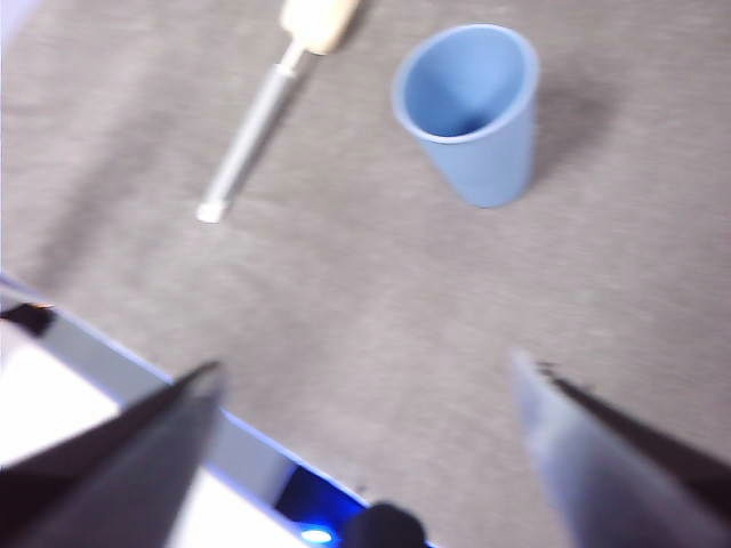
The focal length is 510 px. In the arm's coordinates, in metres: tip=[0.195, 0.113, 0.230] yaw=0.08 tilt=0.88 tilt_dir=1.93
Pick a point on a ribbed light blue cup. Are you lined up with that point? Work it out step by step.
Ribbed light blue cup: at (465, 86)
Going straight down, the gripper lands at: (483, 467)
Gap right in the picture ≈ 0.017 m (measured parallel to the ground, though from here the point appears left of the landing spot)
Gap up in the picture ≈ 0.243 m
Picture right, in the arm's axes = (cos(yaw), sin(yaw)) = (cos(0.08), sin(0.08)) = (0.997, 0.080)
Picture up, in the arm's axes = (-sin(yaw), cos(yaw)) = (-0.080, 0.997)
Move = gap right · picture right + gap up · picture up = 0.017 · (0.997, 0.080) + 0.243 · (-0.080, 0.997) = (-0.002, 0.244) m
Target = tip + move = (0.195, 0.113) + (-0.002, 0.244) = (0.193, 0.357) m
Distance to move = √((-0.002)² + 0.244²) = 0.244 m
Lined up (within 0.02 m)? 0.244 ≥ 0.02, so no
